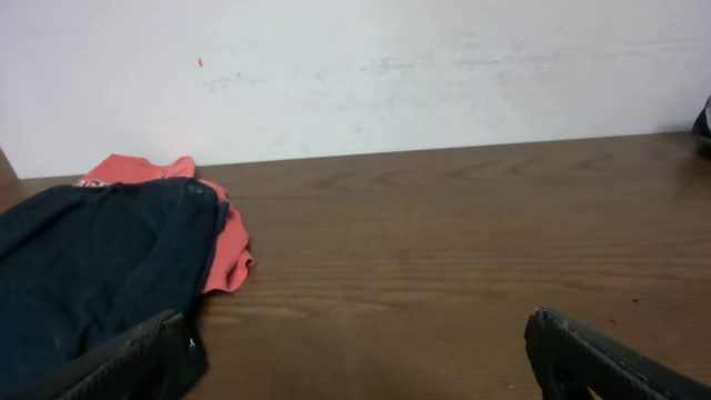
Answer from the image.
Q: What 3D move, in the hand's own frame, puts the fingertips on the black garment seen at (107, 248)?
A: left by 226 mm, down by 108 mm, forward by 199 mm
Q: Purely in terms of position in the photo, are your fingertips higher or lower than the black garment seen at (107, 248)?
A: lower
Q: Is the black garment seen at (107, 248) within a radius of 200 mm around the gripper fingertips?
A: no
